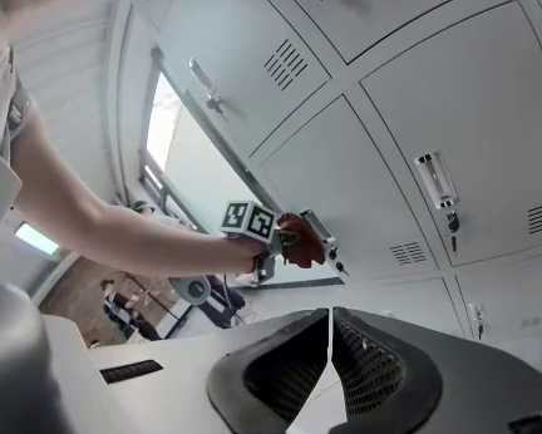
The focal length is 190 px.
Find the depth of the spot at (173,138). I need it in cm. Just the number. 202.8
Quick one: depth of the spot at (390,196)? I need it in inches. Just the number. 11.3
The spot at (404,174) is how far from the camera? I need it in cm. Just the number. 25.1
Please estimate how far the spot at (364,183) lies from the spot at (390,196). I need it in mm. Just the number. 53
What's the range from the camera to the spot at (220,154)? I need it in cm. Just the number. 168.4
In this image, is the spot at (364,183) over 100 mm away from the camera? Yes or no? Yes
